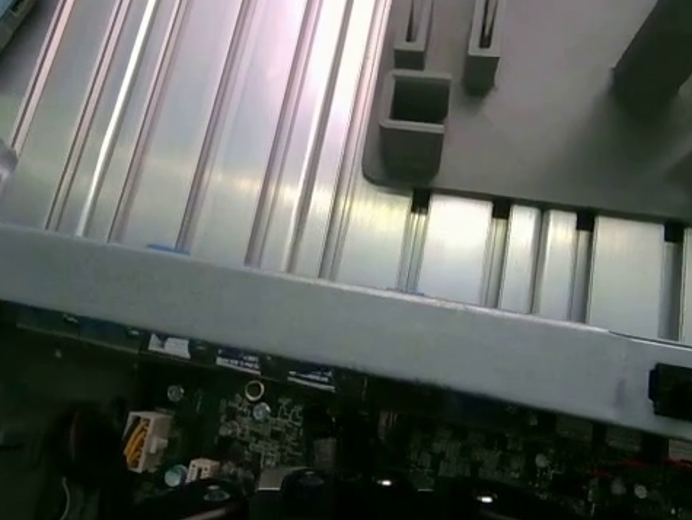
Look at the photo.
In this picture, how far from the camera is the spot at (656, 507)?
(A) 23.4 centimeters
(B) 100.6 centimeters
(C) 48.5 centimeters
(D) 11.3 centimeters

(A)

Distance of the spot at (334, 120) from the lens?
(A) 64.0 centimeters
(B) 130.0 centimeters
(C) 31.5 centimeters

(C)

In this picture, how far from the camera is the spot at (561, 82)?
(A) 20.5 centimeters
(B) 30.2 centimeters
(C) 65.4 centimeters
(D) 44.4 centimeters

(B)

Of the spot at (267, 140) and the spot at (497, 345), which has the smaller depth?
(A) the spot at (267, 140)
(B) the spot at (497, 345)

(B)

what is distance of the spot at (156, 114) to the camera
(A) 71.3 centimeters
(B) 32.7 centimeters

(B)

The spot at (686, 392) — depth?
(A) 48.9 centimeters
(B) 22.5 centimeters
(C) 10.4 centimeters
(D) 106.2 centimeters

(C)

